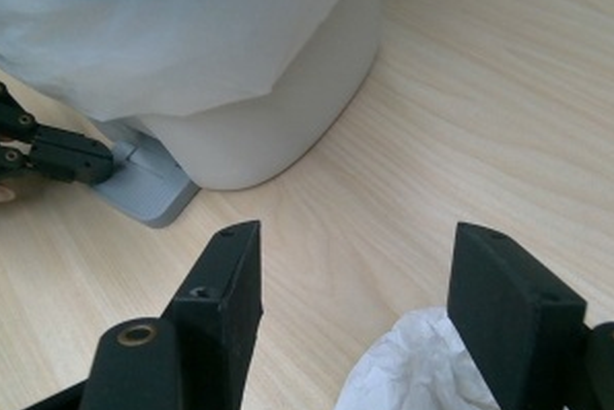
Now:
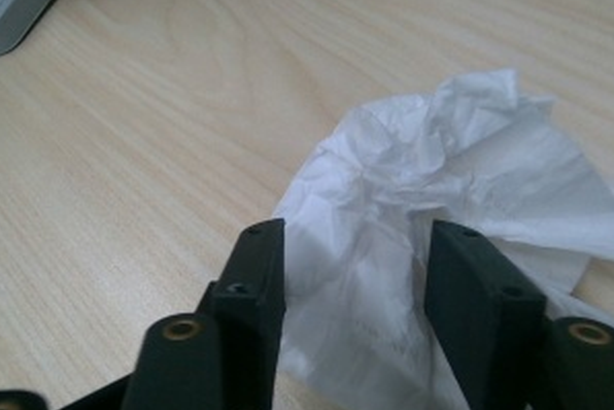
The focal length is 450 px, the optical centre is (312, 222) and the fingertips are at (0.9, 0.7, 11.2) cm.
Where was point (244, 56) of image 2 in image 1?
[327, 252]
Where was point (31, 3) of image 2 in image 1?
[185, 195]
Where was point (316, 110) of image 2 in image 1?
[376, 301]
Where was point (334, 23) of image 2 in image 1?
[390, 236]
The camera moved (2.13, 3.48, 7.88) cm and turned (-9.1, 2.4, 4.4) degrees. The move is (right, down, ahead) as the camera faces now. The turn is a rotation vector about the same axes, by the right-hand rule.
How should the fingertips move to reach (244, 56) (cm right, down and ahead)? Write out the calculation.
Same point in image 1: (327, 252)
Lens distortion: small
Corrected for the turn = (327, 252) rotated by (9.1, -2.4, -4.4) degrees = (308, 180)
Parallax in y = 180 − 56 = 124 px
Pixels from centre = 180 − 222 = -42 px
Depth = (focal length × move down − pixels from centre × move ahead) / parallax = (450 × 3.48 − (-42) × 7.88) / 124 = (1566 − (-330.96)) / 124 = 1896.96 / 124 = 15.3 cm
Right of the camera = (x − centre x) × depth / focal length = (244 − 312) × 15.3 / 450 = -2.3 cm
Down from the camera = (y − centre y) × depth / focal length = (56 − 222) × 15.3 / 450 = -5.6 cm
From the fingertips = (right, down, depth) − fingertips = (-2.3, -5.6, 15.3) − (0.9, 0.7, 11.2) = (-3.2, -6.3, 4.1) cm
Between the fingers? no
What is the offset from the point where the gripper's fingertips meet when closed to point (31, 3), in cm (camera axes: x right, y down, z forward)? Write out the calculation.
Same point in image 1: (185, 195)
Lens distortion: small
Corrected for the turn = (185, 195) rotated by (9.1, -2.4, -4.4) degrees = (157, 132)
Parallax in y = 132 − 3 = 129 px
Pixels from centre = 132 − 222 = -90 px
Depth = (focal length × move down − pixels from centre × move ahead) / parallax = (450 × 3.48 − (-90) × 7.88) / 129 = (1566 − (-709.2)) / 129 = 2275.2 / 129 = 17.6 cm
Right of the camera ≈ -11.1 cm
Down from the camera ≈ -8.7 cm
From the fingertips = (right, down, depth) − fingertips = (-11.1, -8.7, 17.6) − (0.9, 0.7, 11.2) = (-12.0, -9.4, 6.4) cm
Between the fingers? no
